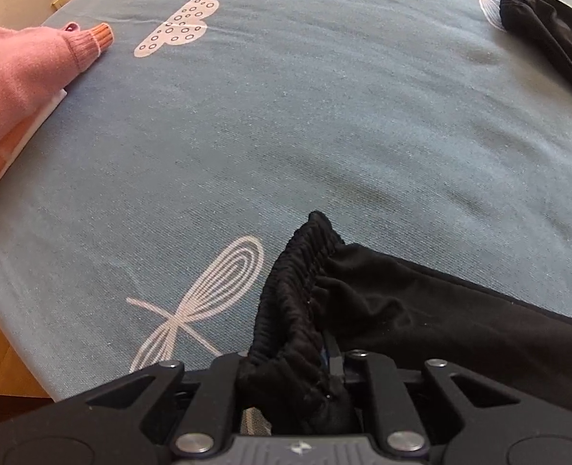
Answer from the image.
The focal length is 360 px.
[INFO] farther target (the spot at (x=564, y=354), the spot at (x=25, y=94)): spot at (x=25, y=94)
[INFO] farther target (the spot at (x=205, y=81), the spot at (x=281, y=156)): spot at (x=205, y=81)
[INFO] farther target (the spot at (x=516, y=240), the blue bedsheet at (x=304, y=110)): blue bedsheet at (x=304, y=110)
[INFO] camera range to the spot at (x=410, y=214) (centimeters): 20.6
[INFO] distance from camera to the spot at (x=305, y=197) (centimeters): 22.3
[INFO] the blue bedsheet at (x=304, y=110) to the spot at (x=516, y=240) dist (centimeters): 17.0
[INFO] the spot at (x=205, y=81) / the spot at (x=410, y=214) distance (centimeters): 20.0
